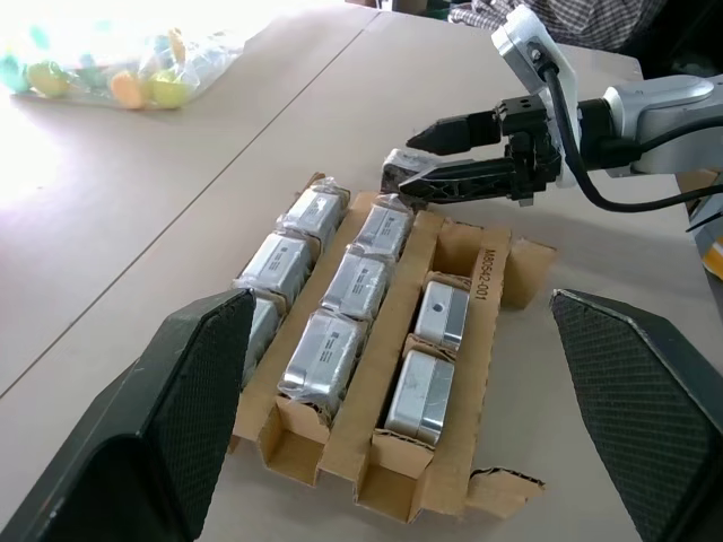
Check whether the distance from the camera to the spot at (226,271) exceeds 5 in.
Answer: Yes
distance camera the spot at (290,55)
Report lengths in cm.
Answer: About 50.9 cm
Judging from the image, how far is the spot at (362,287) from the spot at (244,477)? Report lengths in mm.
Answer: About 103 mm
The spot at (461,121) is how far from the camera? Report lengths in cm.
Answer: About 31.5 cm
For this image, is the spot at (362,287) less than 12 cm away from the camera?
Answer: No
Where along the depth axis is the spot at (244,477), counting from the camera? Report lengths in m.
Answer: About 0.197 m
